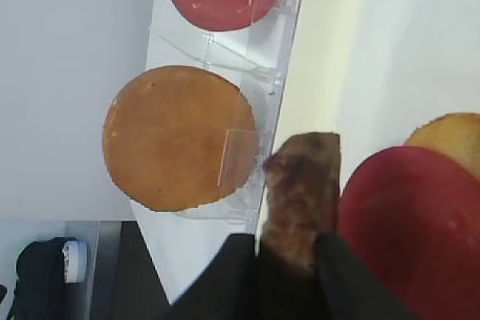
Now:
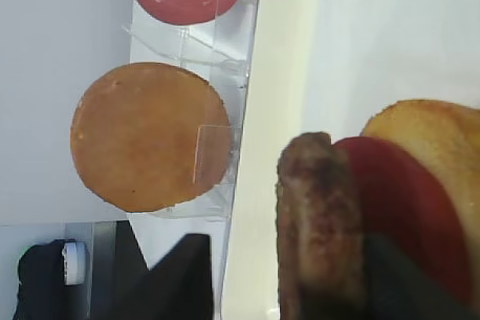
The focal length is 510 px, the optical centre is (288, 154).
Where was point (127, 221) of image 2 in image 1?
[134, 222]
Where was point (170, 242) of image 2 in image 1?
[182, 244]
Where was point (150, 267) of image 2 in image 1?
[160, 268]
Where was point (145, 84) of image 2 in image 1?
[178, 86]
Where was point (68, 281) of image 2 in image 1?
[68, 279]
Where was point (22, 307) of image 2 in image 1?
[18, 304]
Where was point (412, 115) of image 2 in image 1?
[462, 128]
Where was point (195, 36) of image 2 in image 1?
[222, 41]
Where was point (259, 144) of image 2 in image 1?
hidden
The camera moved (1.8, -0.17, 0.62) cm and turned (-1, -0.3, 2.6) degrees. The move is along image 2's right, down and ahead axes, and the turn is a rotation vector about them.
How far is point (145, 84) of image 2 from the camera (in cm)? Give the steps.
Match in image 1: (178, 86)
Lens distortion: small
Corrected for the turn = (178, 86) rotated by (1, 0.3, -2.6) degrees = (177, 82)
Parallax in x = 177 - 145 = 32 px
Pixels from centre = 177 - 288 = -111 px
Depth = (focal length × move right - pixels from centre × move ahead) / parallax = (510 × 1.8 - (-111) × 0.62) / 32 = (918 - (-68.82)) / 32 = 986.82 / 32 = 30.8 cm
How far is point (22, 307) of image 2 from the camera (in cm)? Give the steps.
Match in image 1: (18, 304)
Lens distortion: small
Corrected for the turn = (18, 304) rotated by (1, 0.3, -2.6) degrees = (30, 306)
Parallax in x = 30 - 22 = 8 px, too small to triangulate
Estimated depth ≈ 129.3 cm
